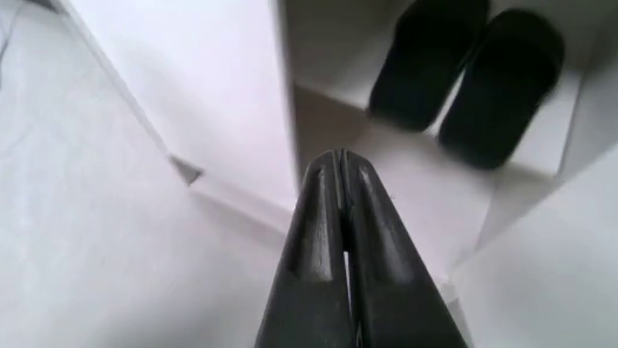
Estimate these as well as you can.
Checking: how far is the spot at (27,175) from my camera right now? It's about 931 millimetres away.
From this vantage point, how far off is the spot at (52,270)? 810 millimetres from the camera.
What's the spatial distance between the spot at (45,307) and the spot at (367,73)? They're about 783 millimetres apart.
